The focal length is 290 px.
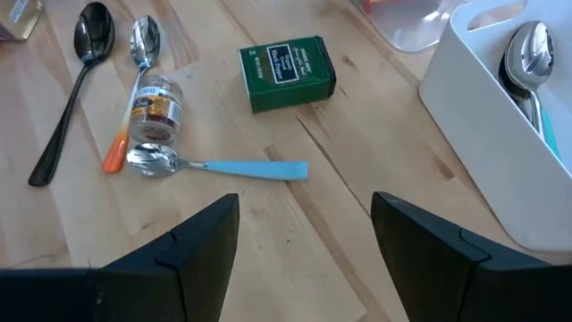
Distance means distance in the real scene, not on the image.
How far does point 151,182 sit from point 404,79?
0.262 m

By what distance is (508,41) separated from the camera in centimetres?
27.3

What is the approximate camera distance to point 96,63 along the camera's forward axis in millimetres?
308

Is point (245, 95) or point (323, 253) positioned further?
point (245, 95)

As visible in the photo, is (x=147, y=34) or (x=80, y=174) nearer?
(x=80, y=174)

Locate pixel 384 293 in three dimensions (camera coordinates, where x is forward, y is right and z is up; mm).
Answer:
(214, 73, -98)

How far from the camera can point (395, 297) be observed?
21.3cm

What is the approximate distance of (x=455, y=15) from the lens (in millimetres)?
223

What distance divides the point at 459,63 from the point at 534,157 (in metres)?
0.083

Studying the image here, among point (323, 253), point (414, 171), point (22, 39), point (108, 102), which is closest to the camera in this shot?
point (323, 253)

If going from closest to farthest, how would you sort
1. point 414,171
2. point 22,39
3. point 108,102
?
point 414,171
point 108,102
point 22,39

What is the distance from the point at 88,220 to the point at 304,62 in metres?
0.229

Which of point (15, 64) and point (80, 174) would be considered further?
point (15, 64)

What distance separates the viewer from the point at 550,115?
27.2 centimetres

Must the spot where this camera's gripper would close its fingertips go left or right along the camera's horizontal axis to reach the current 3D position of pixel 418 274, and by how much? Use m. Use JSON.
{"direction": "right", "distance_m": 0.028}

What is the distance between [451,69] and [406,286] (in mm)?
197

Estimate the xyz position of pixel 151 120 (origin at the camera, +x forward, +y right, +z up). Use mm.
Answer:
(236, -109, 33)

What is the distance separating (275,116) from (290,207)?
0.292ft

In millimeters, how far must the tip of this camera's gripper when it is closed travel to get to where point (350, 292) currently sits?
137

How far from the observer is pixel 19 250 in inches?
9.05

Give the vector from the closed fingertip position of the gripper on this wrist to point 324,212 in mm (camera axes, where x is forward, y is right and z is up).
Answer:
(131, 22, -24)

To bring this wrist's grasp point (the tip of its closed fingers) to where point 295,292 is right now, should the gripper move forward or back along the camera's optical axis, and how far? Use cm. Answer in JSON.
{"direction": "forward", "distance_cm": 10.6}

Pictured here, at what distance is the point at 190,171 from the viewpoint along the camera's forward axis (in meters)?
0.257

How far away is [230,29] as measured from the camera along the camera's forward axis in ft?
1.074

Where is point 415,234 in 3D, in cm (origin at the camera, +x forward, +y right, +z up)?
(8.5, 3.8, -2.2)

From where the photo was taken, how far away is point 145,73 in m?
0.302

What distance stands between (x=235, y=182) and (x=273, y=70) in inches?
4.15
